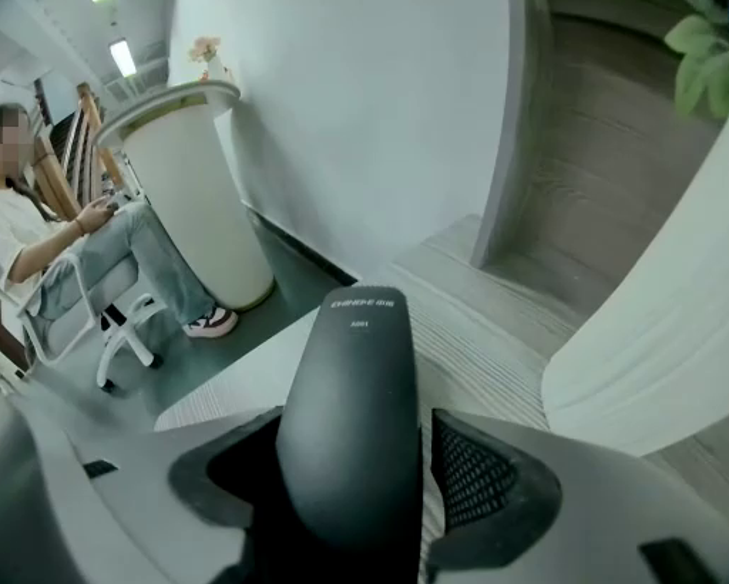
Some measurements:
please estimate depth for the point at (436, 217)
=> 37.1 cm.
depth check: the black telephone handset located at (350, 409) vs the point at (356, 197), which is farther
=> The point at (356, 197).
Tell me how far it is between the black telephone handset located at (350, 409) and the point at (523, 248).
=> 27.0 cm.
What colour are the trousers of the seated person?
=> The seated person's trousers are light blue.
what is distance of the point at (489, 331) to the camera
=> 15.2 cm.
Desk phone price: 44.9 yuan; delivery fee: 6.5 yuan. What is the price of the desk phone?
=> The desk phone costs 44.9 yuan.
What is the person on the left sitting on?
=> The person is sitting on a white chair with wheels.
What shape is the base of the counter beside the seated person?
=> The base of the counter is a rounded, cylinder-like shape.
